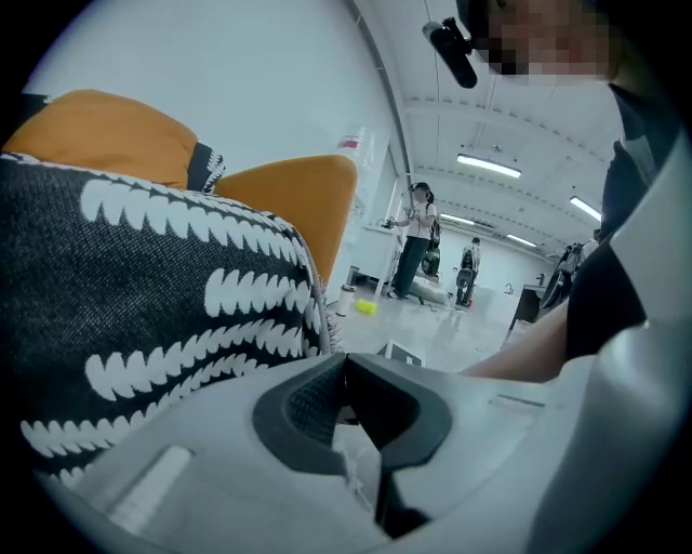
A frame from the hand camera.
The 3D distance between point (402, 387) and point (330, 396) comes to 0.05 m.
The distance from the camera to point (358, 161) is 1.03 m.
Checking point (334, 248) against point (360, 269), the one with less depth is point (334, 248).
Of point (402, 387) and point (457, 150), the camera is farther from point (457, 150).
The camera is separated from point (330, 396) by 0.08 m.
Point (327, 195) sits 0.29 m from the camera.
